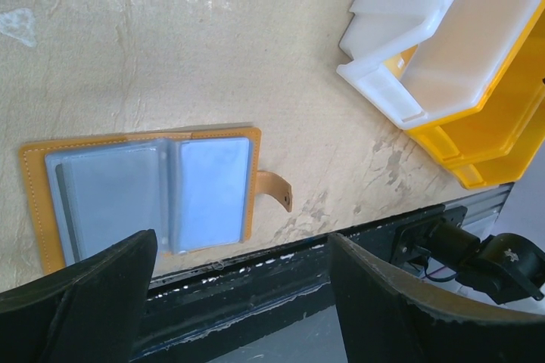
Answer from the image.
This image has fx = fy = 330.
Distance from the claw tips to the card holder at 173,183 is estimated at 10.1 centimeters.
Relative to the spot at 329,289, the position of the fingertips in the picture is higher.
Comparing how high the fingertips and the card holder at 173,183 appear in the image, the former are lower.
